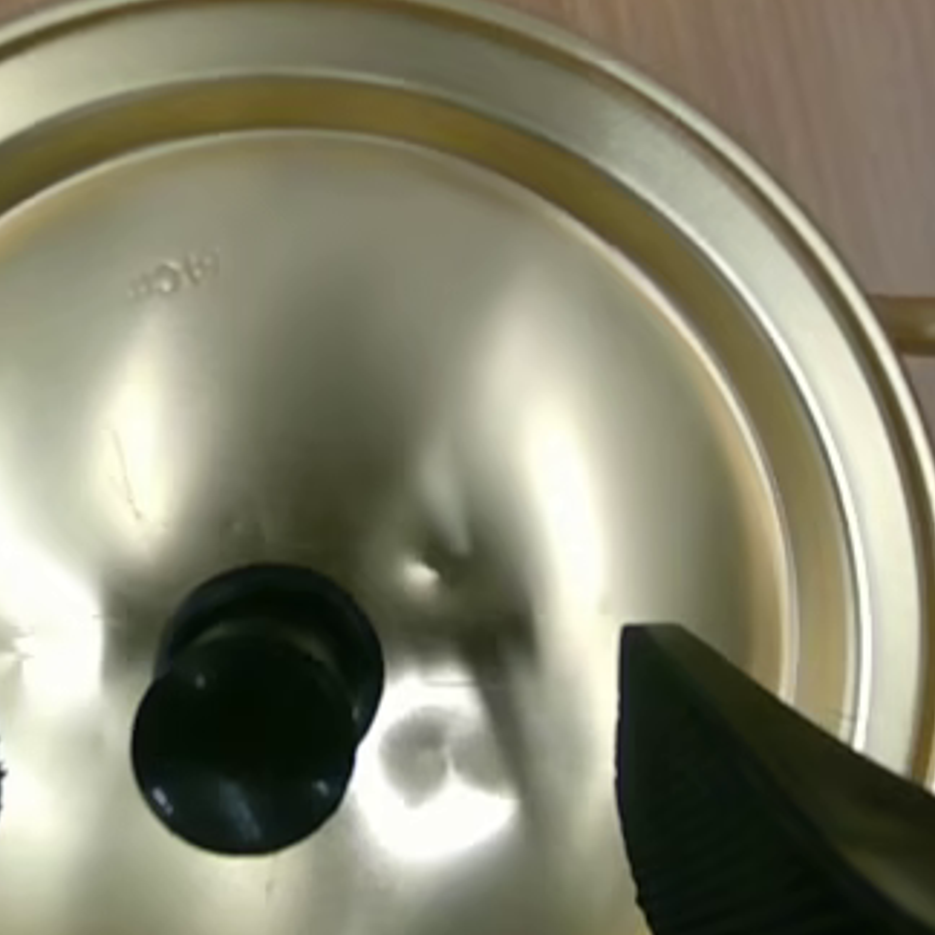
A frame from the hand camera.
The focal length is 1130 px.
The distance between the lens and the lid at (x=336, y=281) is 14.8 centimeters.
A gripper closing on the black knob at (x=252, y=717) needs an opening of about 2.2 centimeters.
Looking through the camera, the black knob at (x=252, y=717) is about 11.5 centimeters away.
